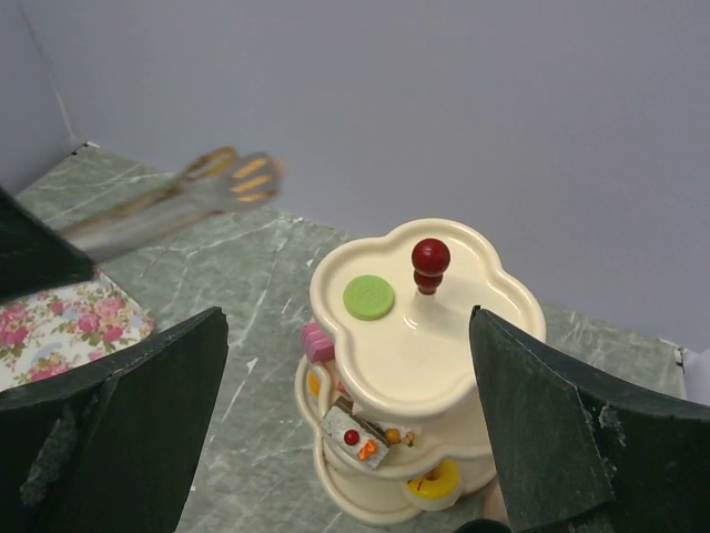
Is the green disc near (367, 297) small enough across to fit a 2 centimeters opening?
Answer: no
